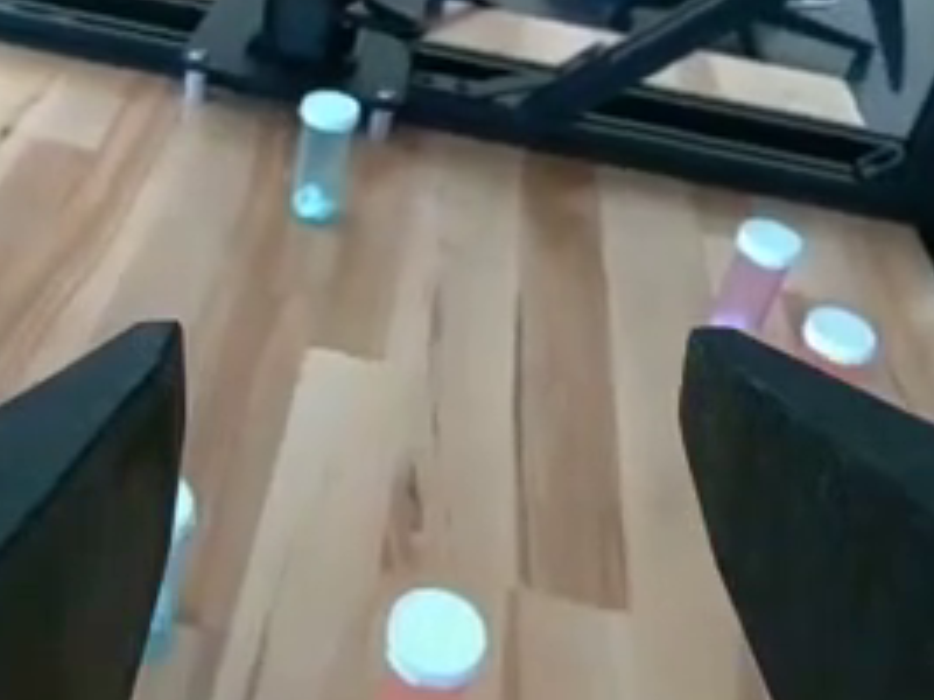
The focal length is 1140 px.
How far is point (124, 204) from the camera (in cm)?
54.3
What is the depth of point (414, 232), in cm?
55.8
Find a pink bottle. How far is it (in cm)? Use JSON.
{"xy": [771, 243], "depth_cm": 48.8}
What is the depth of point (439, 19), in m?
0.742
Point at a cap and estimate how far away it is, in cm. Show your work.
Position in the image: (435, 628)
Endpoints: (386, 638), (484, 638)
Apparent span = 484 - 386 = 98 px
Real span: about 2.6 cm
Depth = focal length * real span / apparent span = 1140 * 2.6 / 98 = 30.2 cm
